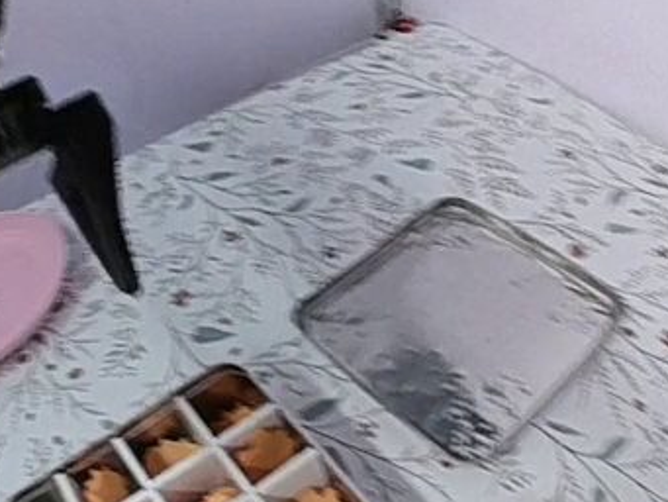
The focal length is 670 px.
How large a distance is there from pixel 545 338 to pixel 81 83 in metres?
0.54

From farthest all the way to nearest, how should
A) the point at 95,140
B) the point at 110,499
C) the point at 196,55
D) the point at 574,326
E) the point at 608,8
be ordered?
the point at 196,55 > the point at 608,8 > the point at 574,326 > the point at 110,499 > the point at 95,140

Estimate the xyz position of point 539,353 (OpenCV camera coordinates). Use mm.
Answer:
(144, 69, 448)

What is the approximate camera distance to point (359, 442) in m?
0.42

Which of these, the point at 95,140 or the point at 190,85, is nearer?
the point at 95,140

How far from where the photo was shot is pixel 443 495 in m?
0.39

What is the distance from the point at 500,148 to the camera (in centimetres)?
61.9

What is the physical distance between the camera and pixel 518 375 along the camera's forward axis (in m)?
0.44

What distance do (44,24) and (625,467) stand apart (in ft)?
2.15

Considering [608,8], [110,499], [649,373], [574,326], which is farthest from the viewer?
[608,8]

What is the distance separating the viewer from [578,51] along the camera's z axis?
648 mm

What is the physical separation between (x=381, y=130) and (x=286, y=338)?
0.26 meters

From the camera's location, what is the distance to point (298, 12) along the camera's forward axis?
0.80 m

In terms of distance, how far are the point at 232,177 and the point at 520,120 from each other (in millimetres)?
291

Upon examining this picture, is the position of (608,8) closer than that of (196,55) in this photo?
Yes

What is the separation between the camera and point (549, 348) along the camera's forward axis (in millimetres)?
451

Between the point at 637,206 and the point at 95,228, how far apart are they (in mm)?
458

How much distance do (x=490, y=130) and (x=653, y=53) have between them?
0.587 ft

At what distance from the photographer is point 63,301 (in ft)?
1.78

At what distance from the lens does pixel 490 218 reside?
21.41 inches

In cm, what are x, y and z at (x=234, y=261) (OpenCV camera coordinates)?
(-8.3, 0.9, 55.1)

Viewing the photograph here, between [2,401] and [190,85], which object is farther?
[190,85]

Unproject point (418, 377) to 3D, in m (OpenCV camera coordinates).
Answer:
(0.058, 0.085, 0.447)
